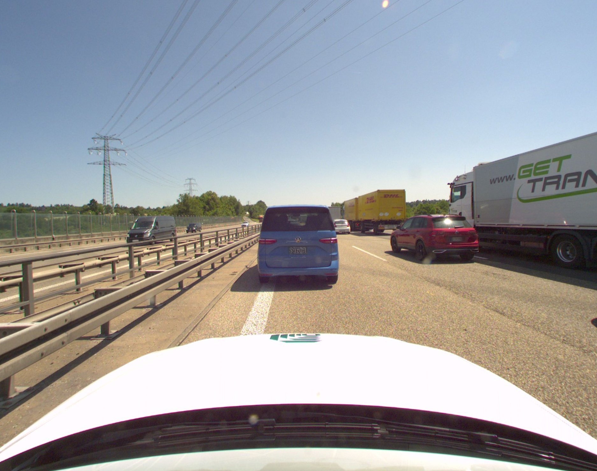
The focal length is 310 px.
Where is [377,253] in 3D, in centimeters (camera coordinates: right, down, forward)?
(343, 74, 1352)

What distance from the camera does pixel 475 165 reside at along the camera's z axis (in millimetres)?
12998

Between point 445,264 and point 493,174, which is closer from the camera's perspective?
point 445,264

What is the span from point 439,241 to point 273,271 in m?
6.44

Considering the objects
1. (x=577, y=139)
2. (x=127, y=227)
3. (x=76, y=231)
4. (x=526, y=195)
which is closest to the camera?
(x=577, y=139)

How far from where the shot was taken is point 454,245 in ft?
33.9

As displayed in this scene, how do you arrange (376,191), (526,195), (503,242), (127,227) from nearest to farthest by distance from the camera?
(526,195) < (503,242) < (376,191) < (127,227)

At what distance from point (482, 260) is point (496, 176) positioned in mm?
3359

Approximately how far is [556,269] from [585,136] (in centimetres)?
361

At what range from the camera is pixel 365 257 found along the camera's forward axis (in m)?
12.0

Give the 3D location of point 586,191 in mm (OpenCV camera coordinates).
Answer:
(7689, -1184, 8379)

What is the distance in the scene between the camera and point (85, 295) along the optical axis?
20.0 feet

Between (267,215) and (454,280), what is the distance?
4.74m

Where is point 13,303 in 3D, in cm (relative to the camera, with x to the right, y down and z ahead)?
(-545, 128, 586)

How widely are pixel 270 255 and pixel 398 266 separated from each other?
185 inches

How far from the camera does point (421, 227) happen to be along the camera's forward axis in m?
11.1

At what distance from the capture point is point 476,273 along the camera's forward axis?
8.52 meters

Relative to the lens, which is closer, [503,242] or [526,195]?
[526,195]

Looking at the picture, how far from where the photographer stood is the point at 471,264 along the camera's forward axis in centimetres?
999

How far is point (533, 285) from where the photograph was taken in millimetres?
6868

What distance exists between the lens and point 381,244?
1809 centimetres

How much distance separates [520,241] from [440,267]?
3627mm

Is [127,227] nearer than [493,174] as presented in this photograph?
No
